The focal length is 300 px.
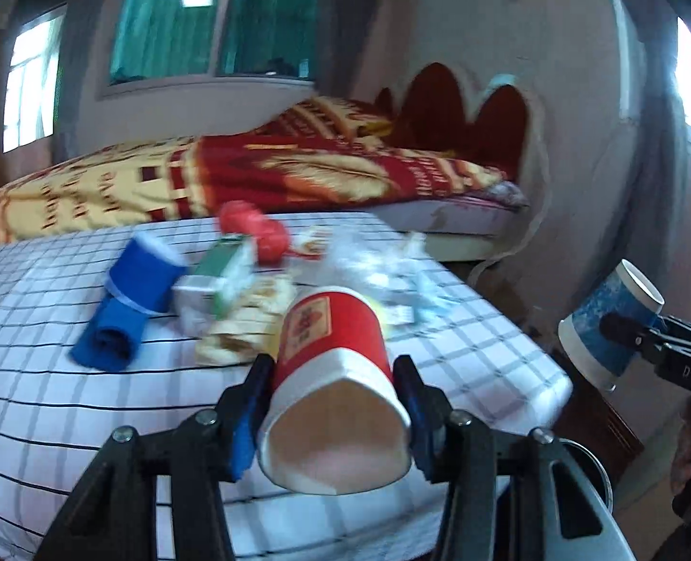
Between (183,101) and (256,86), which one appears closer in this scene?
(183,101)

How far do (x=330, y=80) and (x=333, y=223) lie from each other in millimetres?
1710

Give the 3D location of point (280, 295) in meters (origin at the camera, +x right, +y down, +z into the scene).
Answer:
(-0.059, 0.013, 0.260)

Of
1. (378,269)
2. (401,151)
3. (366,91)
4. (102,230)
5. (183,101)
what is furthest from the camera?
(366,91)

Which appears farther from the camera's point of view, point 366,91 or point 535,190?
point 366,91

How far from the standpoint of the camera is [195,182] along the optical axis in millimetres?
516

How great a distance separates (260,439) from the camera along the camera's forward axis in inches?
3.12

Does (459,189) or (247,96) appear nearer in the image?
(459,189)

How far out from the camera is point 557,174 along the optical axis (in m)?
0.811

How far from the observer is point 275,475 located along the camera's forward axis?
8.1cm

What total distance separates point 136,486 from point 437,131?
62.16 inches

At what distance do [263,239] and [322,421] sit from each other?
0.291 meters

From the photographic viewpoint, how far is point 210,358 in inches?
8.31

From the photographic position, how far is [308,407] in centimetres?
8.0

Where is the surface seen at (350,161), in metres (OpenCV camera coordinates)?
(0.014, -0.292, 0.680)

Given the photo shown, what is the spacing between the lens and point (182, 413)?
17.2 cm

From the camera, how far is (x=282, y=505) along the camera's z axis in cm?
13.1

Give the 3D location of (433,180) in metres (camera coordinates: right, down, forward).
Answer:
(0.244, -0.274, 0.747)

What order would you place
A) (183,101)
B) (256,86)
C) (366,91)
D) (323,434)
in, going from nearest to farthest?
(323,434), (183,101), (256,86), (366,91)

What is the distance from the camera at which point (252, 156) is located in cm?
61.5

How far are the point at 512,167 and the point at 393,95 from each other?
1.117 metres

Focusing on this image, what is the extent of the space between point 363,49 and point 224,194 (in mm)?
1902

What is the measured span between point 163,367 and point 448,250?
86.5 cm
